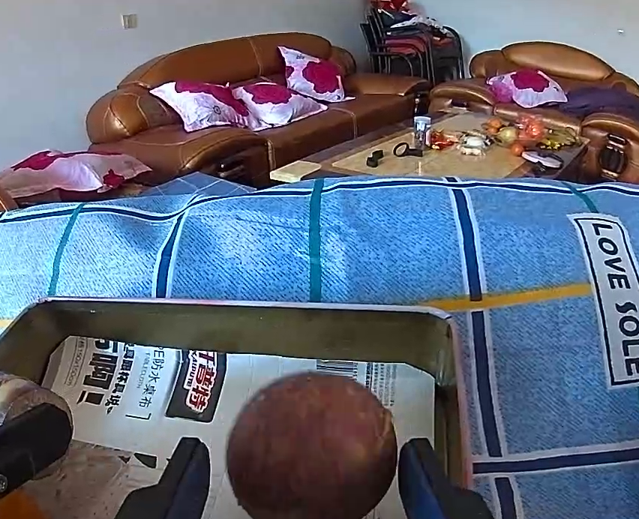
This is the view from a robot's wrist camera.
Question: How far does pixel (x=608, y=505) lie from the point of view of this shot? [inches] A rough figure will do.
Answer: About 5 inches.

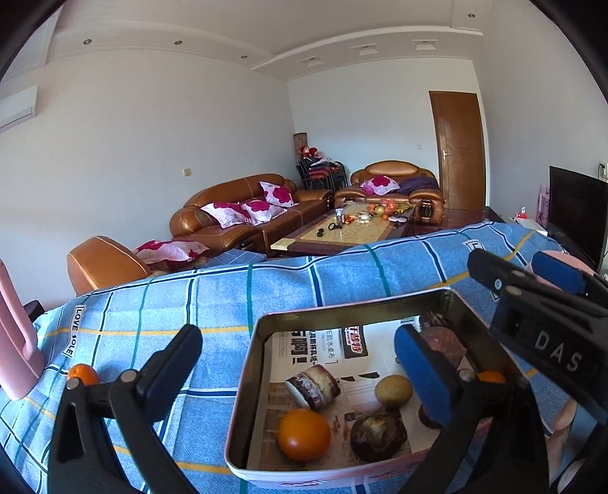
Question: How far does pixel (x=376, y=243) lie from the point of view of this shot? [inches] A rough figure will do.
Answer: About 12 inches.

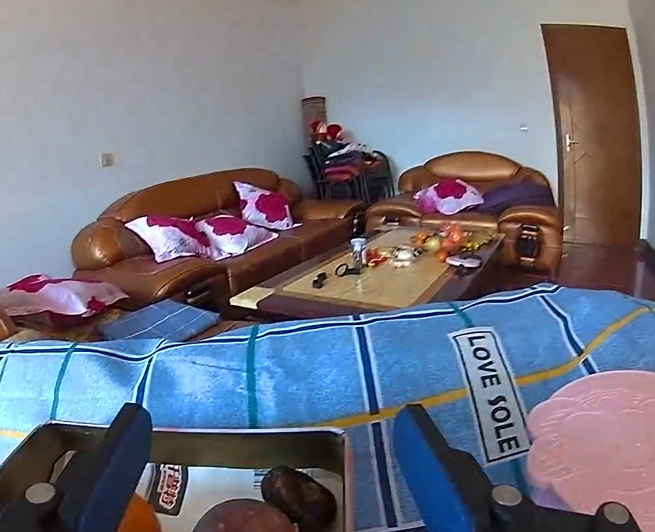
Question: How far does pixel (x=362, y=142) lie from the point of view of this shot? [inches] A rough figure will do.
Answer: About 169 inches.

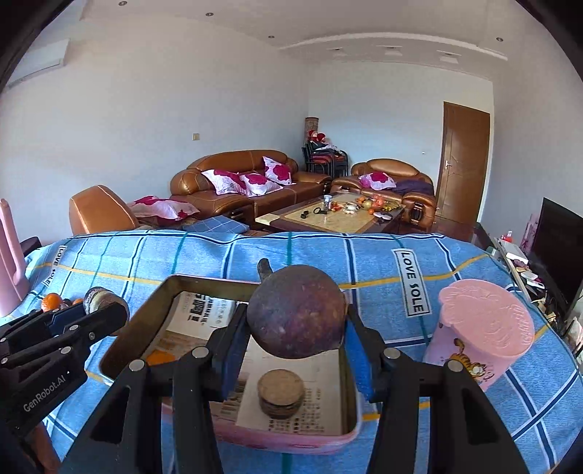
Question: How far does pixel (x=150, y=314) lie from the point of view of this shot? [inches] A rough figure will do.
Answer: About 8 inches.

